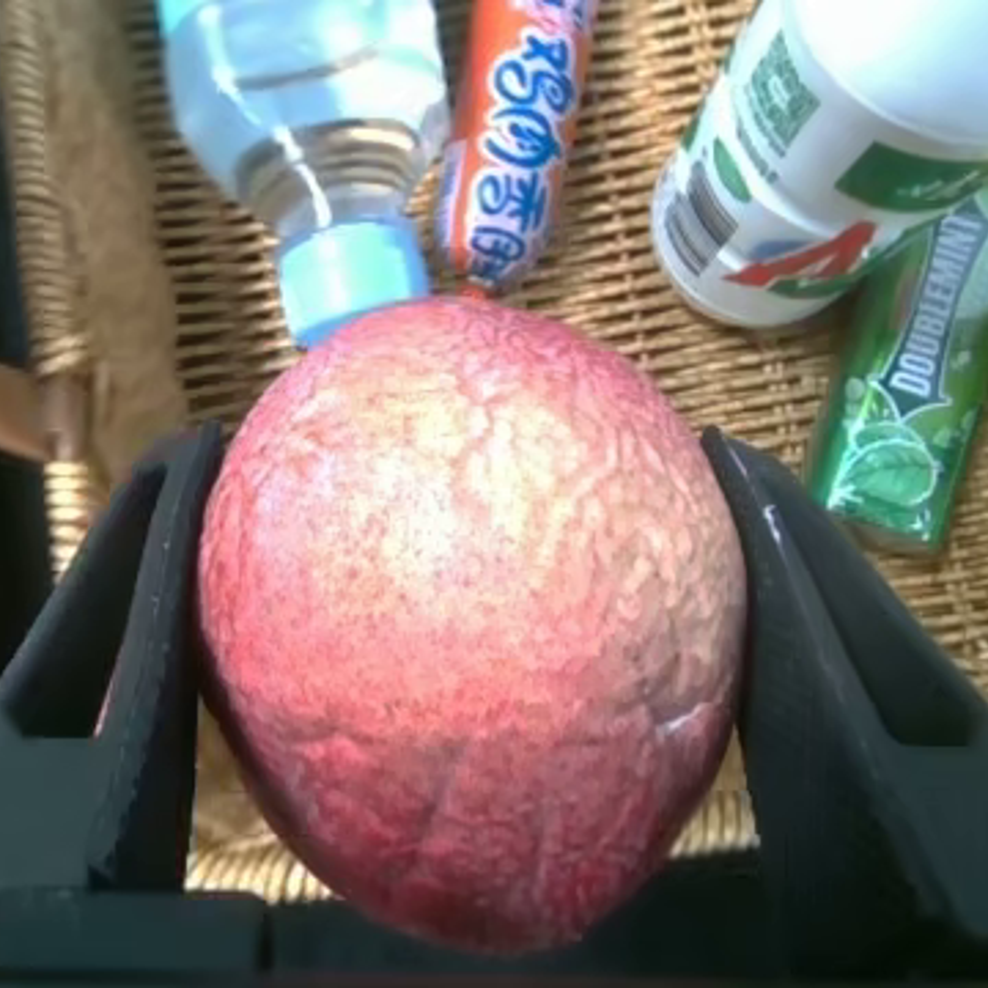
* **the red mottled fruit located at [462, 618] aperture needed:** 64 millimeters
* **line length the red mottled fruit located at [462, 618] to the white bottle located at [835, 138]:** 102 millimeters
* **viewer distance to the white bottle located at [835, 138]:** 135 millimeters
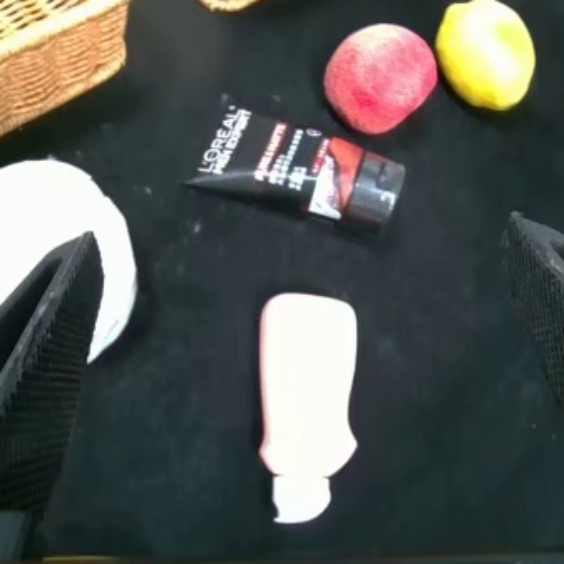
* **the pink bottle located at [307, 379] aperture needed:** 47 millimeters
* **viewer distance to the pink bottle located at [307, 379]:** 281 millimeters
